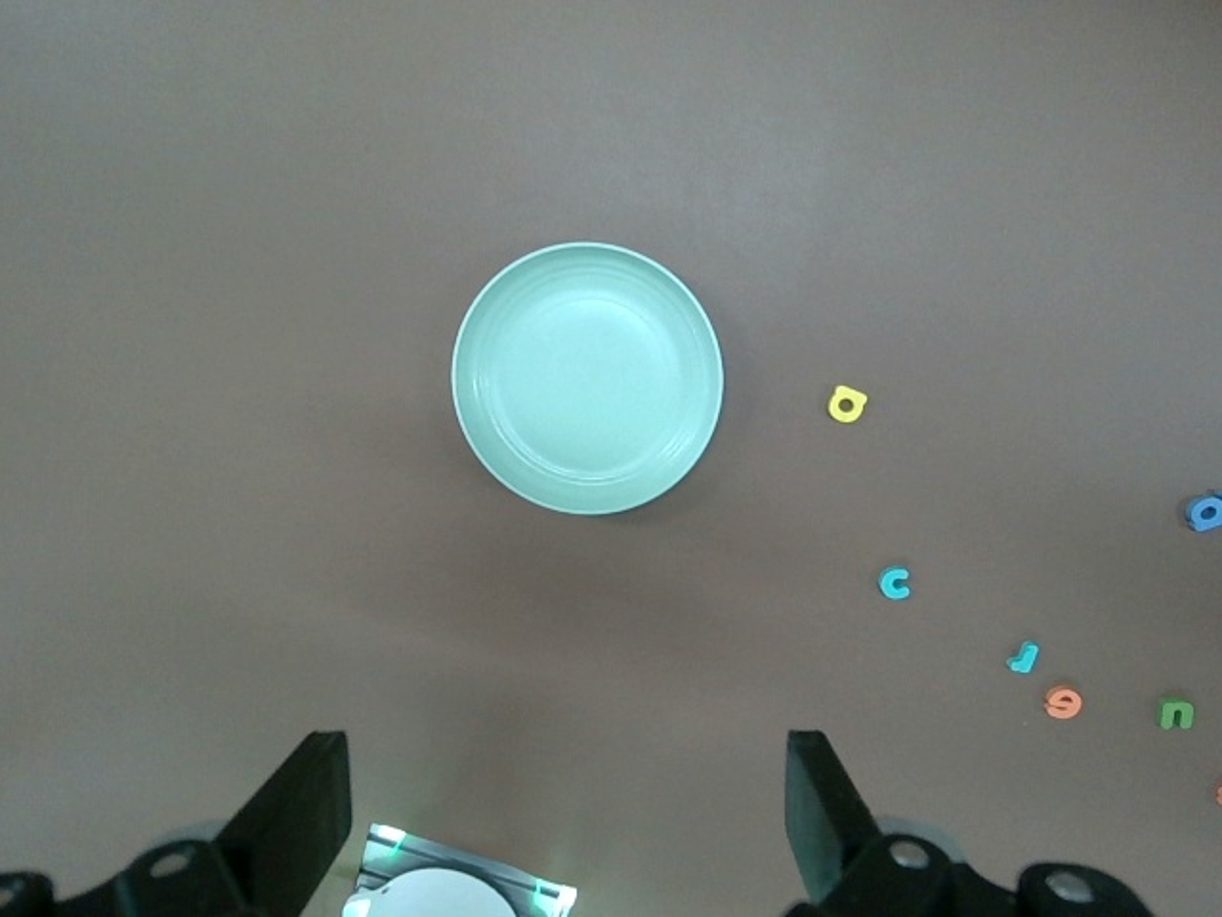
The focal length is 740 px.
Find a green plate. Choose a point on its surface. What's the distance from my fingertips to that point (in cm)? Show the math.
Where the fingertips would meet: pixel (570, 746), depth ≈ 16.4 cm
Green plate: pixel (587, 358), depth ≈ 55.1 cm
Ahead = object depth − fingertip depth = 55.1 − 16.4 = 38.7 cm
Right of the fingertips ≈ -1.2 cm
Down from the fingertips ≈ -14.3 cm
Straight-line distance = √(ahead² + right² + down²) = √(38.7² + (-1.2)² + (-14.3)²) = 41.3 cm
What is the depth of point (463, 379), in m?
0.544
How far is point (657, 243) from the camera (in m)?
0.535
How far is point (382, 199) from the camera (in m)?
0.540
